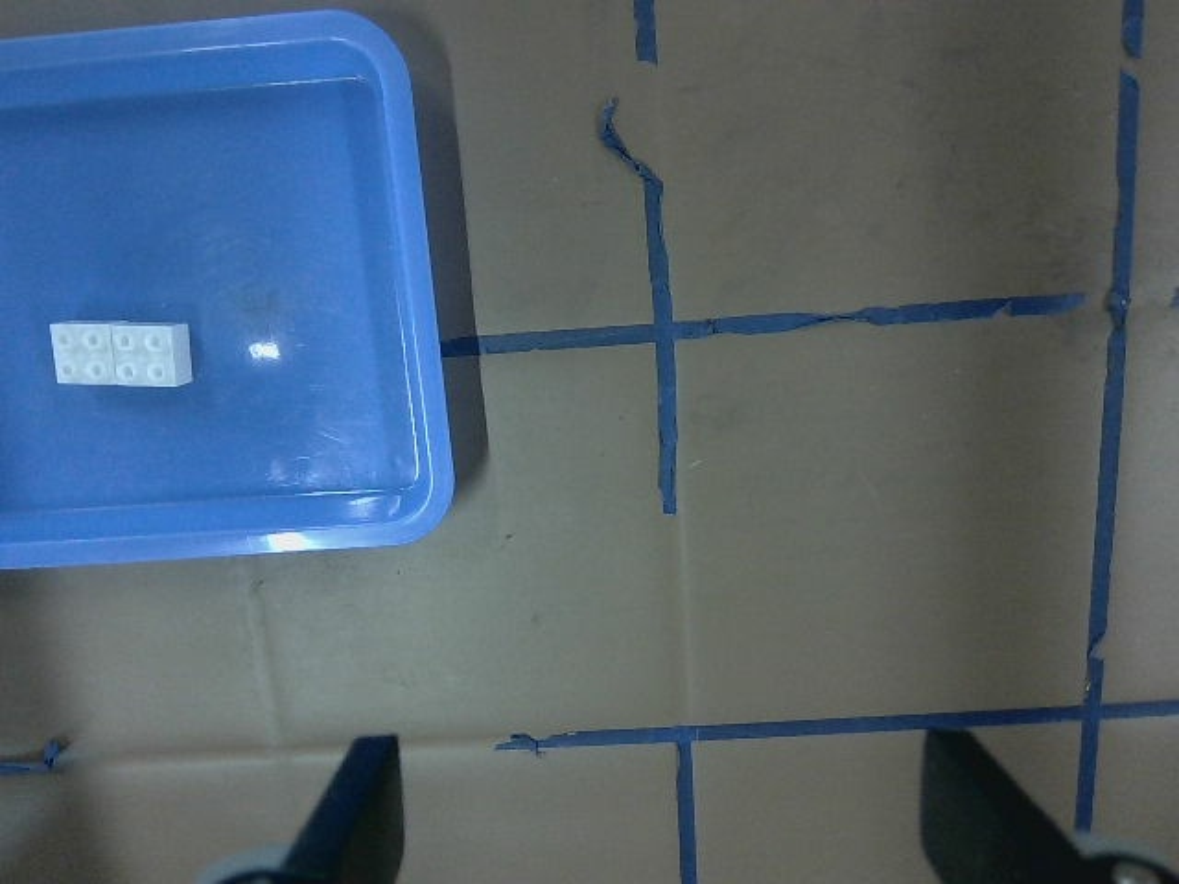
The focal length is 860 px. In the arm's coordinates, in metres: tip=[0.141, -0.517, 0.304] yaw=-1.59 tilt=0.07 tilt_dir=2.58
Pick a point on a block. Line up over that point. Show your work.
Block: pixel (83, 358)
Going straight down, the gripper lands at: (635, 451)
Offset right in the picture ≈ -0.289 m
Offset up in the picture ≈ 0.059 m
Picture right, in the arm's axes = (cos(yaw), sin(yaw)) = (cos(-1.59), sin(-1.59)) = (-0.019, -1.000)
Picture up, in the arm's axes = (-sin(yaw), cos(yaw)) = (1.000, -0.019)
Move = offset right * picture right + offset up * picture up = -0.289 * (-0.019, -1.000) + 0.059 * (1.000, -0.019) = (0.064, 0.288) m
New position = tip + move = (0.141, -0.517) + (0.064, 0.288) = (0.205, -0.229) m
Length of the move = sqrt(0.064^2 + 0.288^2) = 0.295 m
Already lined up (within 0.02 m)? 0.295 >= 0.02, so no
